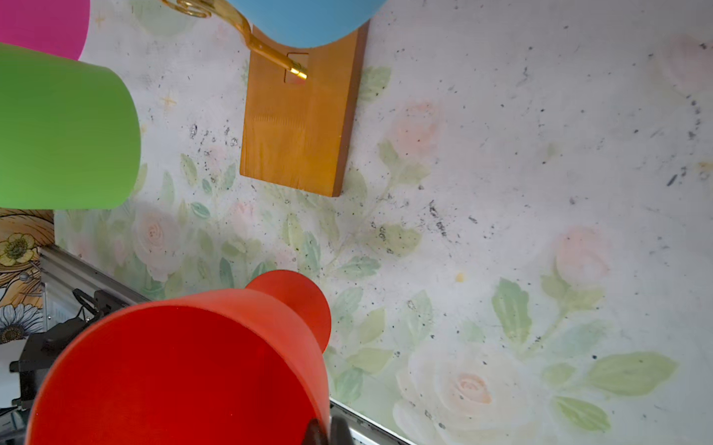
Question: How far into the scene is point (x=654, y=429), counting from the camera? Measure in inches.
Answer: approx. 10.1 in

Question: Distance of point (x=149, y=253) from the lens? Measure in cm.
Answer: approx. 47.6 cm

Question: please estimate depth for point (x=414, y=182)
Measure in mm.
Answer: approx. 312 mm

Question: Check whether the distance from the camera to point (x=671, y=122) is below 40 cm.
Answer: yep

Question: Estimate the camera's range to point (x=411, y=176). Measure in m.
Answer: approx. 0.313 m

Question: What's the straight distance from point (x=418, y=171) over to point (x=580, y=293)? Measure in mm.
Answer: approx. 155 mm

